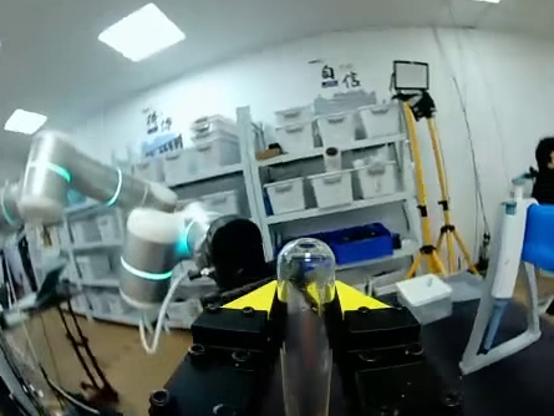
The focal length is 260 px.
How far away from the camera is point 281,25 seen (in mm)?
2022

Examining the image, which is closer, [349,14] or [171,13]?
[171,13]

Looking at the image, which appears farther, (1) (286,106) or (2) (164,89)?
(2) (164,89)

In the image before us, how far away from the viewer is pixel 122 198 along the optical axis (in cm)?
62.1

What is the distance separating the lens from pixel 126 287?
0.392 metres

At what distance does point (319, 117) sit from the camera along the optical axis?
1834mm

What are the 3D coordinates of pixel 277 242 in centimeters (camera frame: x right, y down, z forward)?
(-0.3, 30.4, 232.8)

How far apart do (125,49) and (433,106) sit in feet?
8.760

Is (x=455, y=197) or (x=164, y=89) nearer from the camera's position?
(x=455, y=197)

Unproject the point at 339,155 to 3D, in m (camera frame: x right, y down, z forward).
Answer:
(0.393, -0.336, 1.612)

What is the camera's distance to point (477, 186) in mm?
1980

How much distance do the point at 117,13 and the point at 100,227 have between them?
200.2 centimetres

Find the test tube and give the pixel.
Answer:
(306, 370)

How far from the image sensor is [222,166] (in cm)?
199.7

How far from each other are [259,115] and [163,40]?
47.01 inches

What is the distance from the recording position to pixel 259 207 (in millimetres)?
1915

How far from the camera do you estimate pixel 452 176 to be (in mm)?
2047

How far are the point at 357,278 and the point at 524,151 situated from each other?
230.2cm
